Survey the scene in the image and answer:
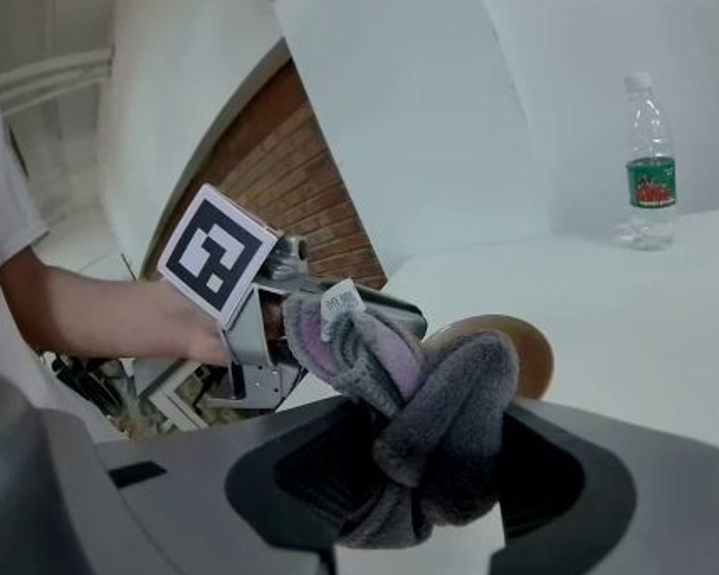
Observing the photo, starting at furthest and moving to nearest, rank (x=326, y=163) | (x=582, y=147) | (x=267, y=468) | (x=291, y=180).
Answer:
(x=291, y=180)
(x=326, y=163)
(x=582, y=147)
(x=267, y=468)

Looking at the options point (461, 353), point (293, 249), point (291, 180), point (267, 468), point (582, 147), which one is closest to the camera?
point (267, 468)

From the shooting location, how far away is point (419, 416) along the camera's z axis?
0.082 m

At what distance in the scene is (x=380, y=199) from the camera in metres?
0.544

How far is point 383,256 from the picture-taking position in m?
0.634

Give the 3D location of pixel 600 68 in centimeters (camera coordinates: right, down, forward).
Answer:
(35.3, -34.9, 19.5)

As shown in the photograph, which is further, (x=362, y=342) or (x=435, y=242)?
(x=435, y=242)

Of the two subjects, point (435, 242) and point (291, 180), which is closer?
point (435, 242)

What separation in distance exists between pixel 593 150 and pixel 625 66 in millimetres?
162

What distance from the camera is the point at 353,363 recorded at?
0.320 ft

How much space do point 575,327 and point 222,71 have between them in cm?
112.6

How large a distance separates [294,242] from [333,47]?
47.7 centimetres

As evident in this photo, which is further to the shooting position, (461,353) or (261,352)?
(261,352)

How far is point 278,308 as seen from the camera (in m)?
0.187

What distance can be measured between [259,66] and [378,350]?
89.5cm

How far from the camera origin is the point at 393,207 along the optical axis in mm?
537

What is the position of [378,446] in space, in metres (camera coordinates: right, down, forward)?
(0.005, 0.056, 0.084)

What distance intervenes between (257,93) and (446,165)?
2.545ft

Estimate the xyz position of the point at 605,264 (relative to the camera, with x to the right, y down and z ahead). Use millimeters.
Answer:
(319, -25, 234)

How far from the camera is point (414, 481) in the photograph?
79mm

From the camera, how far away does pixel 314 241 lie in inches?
40.70

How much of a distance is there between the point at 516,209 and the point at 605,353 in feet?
1.028

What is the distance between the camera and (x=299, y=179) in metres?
0.903
